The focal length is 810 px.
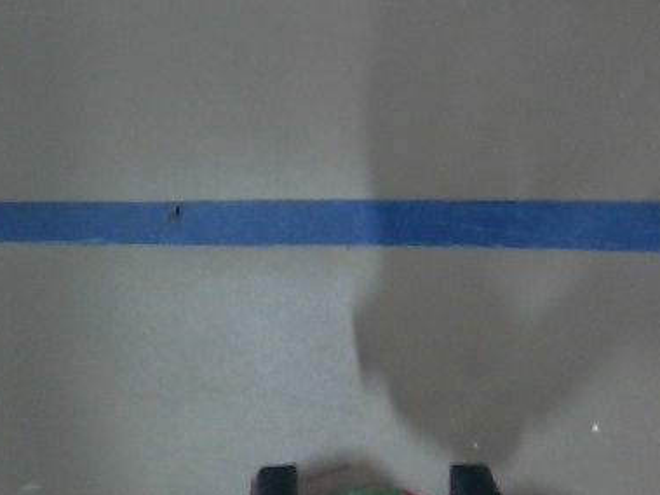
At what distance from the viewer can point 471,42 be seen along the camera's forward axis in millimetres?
147

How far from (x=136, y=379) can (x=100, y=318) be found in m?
0.017

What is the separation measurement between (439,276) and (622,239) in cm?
3.5

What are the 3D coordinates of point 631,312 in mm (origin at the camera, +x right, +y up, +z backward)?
(58, -13, -158)

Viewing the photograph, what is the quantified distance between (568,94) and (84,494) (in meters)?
0.152

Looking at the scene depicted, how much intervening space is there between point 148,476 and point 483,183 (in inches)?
4.34

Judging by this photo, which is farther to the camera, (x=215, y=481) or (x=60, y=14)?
(x=215, y=481)

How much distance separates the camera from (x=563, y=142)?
0.150 m

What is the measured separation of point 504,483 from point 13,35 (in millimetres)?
142

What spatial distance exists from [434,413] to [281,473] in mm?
38

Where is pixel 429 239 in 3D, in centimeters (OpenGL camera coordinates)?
(2.0, 0.2, -16.2)

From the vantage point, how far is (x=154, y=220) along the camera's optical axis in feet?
0.573

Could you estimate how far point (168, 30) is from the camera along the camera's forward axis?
0.521ft

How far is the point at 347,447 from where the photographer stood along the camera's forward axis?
0.184 metres

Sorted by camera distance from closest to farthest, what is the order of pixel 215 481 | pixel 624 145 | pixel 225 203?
1. pixel 624 145
2. pixel 225 203
3. pixel 215 481

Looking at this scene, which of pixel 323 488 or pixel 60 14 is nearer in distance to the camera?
pixel 60 14

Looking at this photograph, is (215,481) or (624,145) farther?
(215,481)

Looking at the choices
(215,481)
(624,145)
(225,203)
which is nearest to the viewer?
(624,145)

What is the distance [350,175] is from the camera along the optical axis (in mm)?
161

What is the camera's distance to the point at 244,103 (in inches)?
6.32

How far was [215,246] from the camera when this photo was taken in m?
0.173

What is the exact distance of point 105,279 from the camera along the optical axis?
0.599 ft

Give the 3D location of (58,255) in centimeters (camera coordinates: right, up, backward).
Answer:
(-6.2, -0.2, -18.3)
